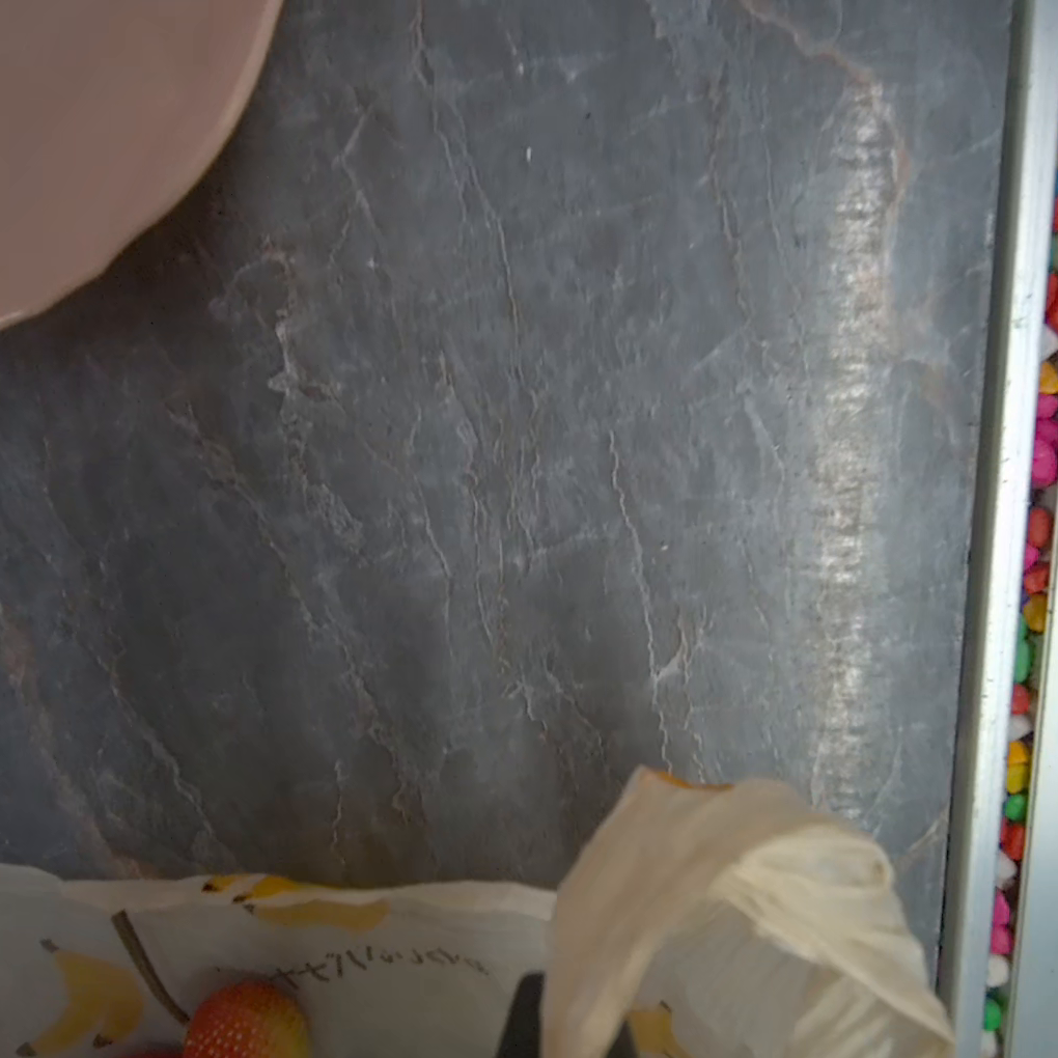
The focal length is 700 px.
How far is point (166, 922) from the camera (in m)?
0.229
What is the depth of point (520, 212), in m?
0.190
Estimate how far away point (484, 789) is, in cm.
22.7
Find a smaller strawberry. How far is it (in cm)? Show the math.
Pixel: (246, 1052)
Edges: (183, 1049), (309, 1049)
Apparent size = 309 − 183 = 126 px
Actual size ≈ 3.9 cm
Depth = focal length × actual size ÷ apparent size = 700 × 3.9 ÷ 126 = 21.7 cm
